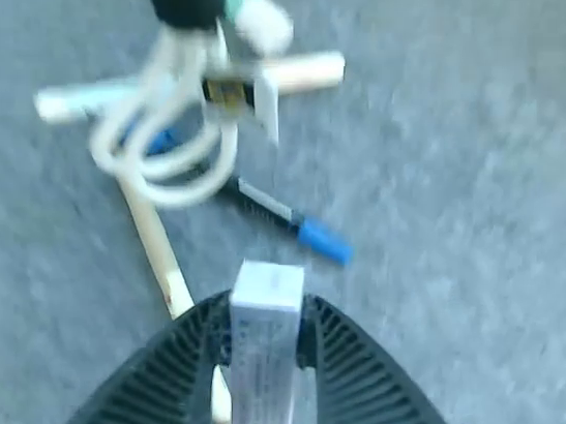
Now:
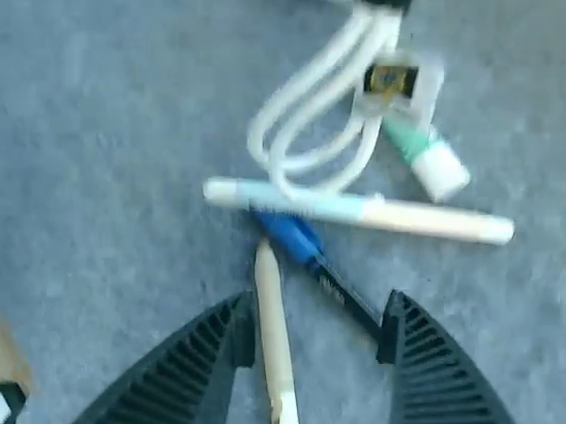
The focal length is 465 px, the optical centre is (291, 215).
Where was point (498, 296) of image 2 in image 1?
[348, 138]
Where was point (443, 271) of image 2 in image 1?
[295, 130]
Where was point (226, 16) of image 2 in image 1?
out of view
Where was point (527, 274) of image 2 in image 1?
[370, 111]
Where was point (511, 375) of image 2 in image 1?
[370, 203]
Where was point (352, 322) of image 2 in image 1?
[222, 199]
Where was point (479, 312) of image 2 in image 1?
[333, 158]
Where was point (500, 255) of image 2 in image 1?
[344, 101]
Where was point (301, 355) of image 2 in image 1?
[182, 241]
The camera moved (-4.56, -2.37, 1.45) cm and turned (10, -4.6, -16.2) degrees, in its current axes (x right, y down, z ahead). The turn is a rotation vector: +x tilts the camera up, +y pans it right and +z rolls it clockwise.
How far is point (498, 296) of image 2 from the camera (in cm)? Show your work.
Match in image 1: (348, 138)
Lens distortion: small
Without the rotation = (348, 138) rotated by (-10, 4.6, 16.2) degrees = (393, 243)
Parallax in x = 393 − 498 = -105 px
Pixels from centre = 393 − 291 = 102 px
Depth = (focal length × move right − pixels from centre × move ahead) ÷ parallax = (465 × (-4.56) − 102 × 1.45) ÷ (-105) = (-2120.4 − 147.9) ÷ (-105) = -2268.3 ÷ (-105) = 21.6 cm
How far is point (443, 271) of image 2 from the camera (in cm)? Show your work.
Match in image 1: (295, 130)
Lens distortion: small
Without the rotation = (295, 130) rotated by (-10, 4.6, 16.2) degrees = (344, 220)
Parallax in x = 344 − 443 = -99 px
Pixels from centre = 344 − 291 = 53 px
Depth = (focal length × move right − pixels from centre × move ahead) ÷ parallax = (465 × (-4.56) − 53 × 1.45) ÷ (-99) = (-2120.4 − 76.85) ÷ (-99) = -2197.25 ÷ (-99) = 22.2 cm
